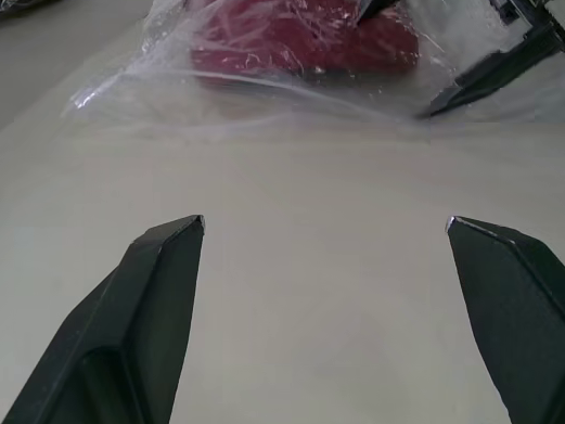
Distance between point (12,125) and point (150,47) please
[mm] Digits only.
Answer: 102
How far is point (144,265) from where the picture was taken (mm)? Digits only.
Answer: 72
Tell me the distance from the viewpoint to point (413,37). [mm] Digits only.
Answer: 260
